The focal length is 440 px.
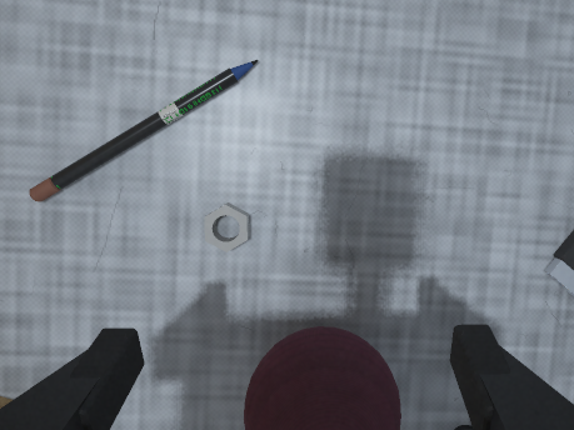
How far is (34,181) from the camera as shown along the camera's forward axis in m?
0.212

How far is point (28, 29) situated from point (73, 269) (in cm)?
11.1

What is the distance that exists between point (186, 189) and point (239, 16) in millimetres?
84

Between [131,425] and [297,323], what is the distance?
0.095 m

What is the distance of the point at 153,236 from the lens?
0.216 metres

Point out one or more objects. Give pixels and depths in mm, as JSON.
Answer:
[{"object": "nut", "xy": [220, 239], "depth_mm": 208}, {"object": "ball", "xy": [322, 413], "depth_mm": 160}, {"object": "pen", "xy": [139, 131], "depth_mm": 202}]

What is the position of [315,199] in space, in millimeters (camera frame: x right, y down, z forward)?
(14, -8, 212)

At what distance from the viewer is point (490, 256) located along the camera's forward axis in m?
0.216

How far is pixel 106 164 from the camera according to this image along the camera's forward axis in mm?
211

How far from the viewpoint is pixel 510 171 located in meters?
0.210

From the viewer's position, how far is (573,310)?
0.220 m

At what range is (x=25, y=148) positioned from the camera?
21.0 centimetres

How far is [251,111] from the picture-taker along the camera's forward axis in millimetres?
207

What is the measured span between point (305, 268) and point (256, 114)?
0.078m

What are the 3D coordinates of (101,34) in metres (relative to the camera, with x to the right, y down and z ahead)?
(-0.083, -0.082, 0.203)
